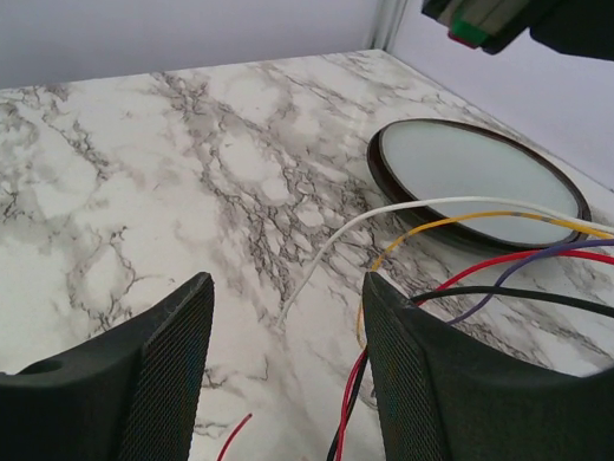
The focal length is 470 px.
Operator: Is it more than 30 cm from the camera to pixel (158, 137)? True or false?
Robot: True
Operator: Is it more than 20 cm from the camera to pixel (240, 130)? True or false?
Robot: True
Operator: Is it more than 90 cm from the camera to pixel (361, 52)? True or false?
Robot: False
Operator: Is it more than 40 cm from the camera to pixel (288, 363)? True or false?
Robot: False
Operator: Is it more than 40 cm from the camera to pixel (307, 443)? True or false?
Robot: False
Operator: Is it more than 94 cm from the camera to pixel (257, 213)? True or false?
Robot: False
